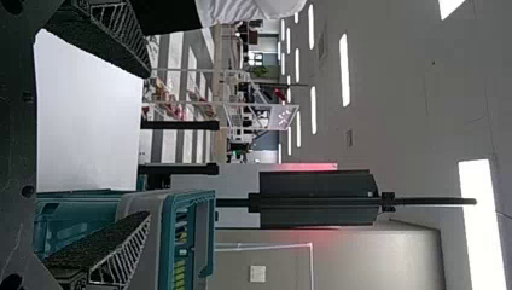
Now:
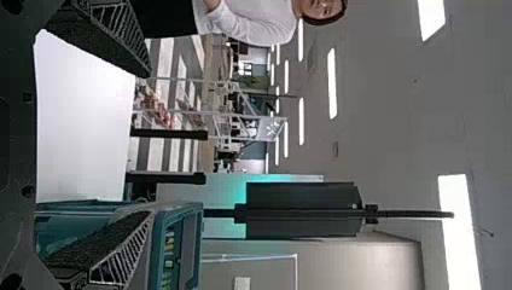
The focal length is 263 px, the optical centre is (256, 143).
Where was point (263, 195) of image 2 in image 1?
[277, 183]
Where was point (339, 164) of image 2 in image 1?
[354, 153]
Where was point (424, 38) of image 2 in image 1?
[443, 15]
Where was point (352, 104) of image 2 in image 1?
[365, 90]
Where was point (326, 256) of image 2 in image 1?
[342, 245]
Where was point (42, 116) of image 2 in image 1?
[50, 105]
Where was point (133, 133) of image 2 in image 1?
[145, 126]
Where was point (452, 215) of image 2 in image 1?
[474, 202]
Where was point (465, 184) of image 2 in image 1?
[488, 170]
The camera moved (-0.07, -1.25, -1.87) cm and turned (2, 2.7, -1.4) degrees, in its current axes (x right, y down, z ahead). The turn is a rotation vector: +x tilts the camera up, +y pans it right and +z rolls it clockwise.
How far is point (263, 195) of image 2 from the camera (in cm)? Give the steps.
Match in image 1: (277, 183)
Lens distortion: small
Without the rotation = (277, 183) rotated by (-2, -2.7, 1.4) degrees = (264, 193)
Disparity in y = 193 - 195 = -2 px, too small to triangulate
Depth ≈ 158.5 cm
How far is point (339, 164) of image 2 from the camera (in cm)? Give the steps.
Match in image 1: (354, 153)
Lens distortion: small
Without the rotation = (354, 153) rotated by (-2, -2.7, 1.4) degrees = (340, 164)
Disparity in x = 340 - 339 = 1 px, too small to triangulate
Depth ≈ 404.4 cm
